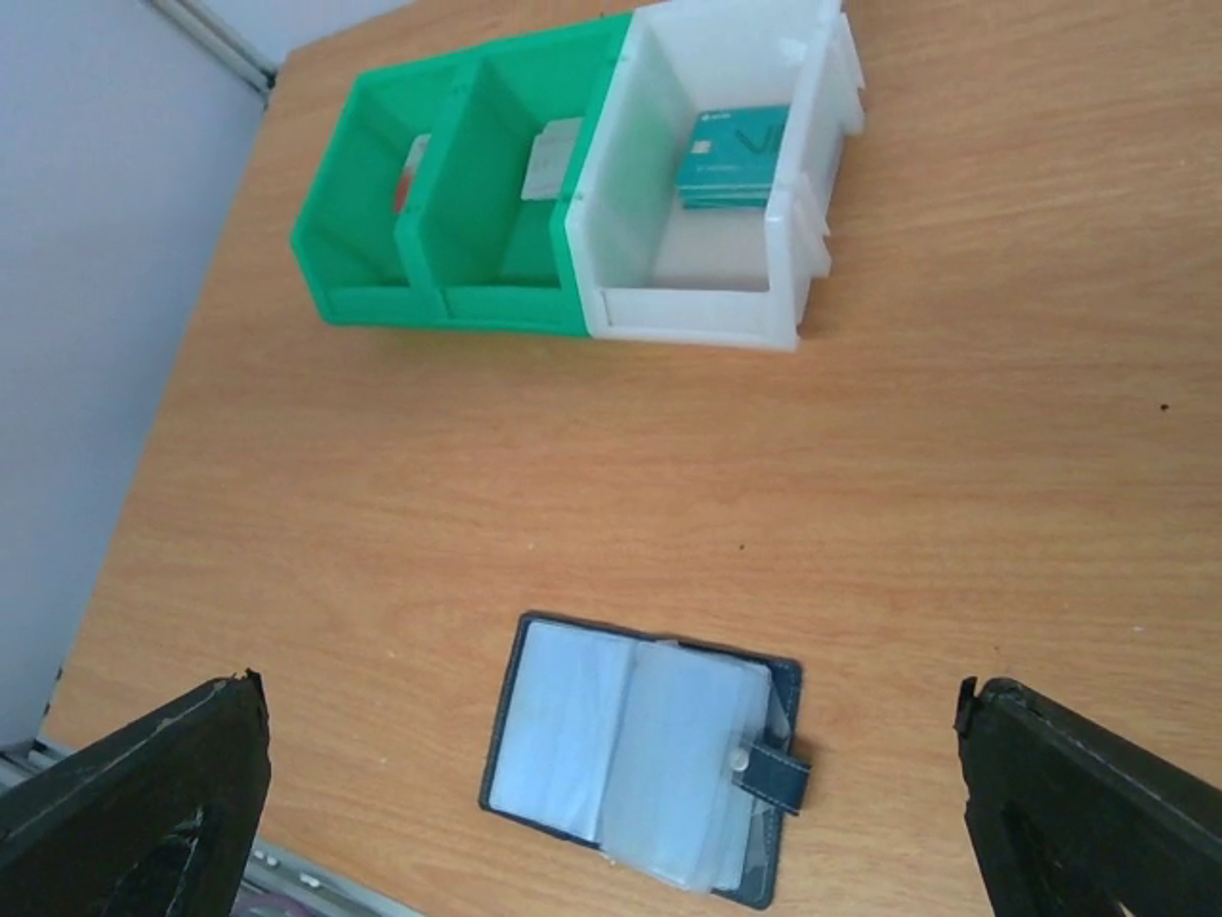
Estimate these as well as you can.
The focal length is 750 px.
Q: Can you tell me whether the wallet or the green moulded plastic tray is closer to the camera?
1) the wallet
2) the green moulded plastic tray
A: 1
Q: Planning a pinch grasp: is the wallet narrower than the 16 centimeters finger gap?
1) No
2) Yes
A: 2
